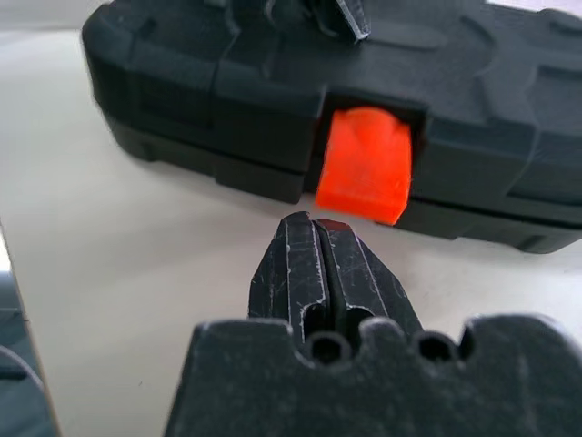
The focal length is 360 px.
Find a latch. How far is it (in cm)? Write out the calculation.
Pixel: (366, 164)
Edge pixels: (358, 216), (380, 109)
Size in pixels = √((380 − 358)² + (216 − 109)²) = 109 px
Physical size ≈ 3.6 cm
Distance = focal length × physical size / size in pixels = 360 × 3.6 / 109 = 11.9 cm
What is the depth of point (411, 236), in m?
0.163
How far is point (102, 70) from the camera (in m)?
0.132
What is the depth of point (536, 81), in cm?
13.6
